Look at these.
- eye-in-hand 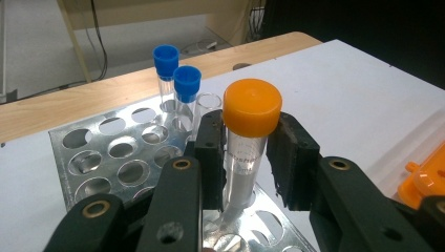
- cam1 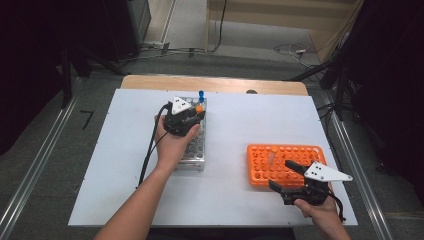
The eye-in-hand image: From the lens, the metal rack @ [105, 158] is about 14.5 centimeters away.
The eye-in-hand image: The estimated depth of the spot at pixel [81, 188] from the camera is 13.0 centimeters.
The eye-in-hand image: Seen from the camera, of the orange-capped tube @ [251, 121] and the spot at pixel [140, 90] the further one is the spot at pixel [140, 90].
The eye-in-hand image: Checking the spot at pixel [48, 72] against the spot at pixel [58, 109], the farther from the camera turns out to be the spot at pixel [48, 72].
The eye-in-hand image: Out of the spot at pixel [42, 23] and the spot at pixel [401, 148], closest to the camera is the spot at pixel [401, 148].
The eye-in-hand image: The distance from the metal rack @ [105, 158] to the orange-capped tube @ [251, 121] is 10.7 centimeters.
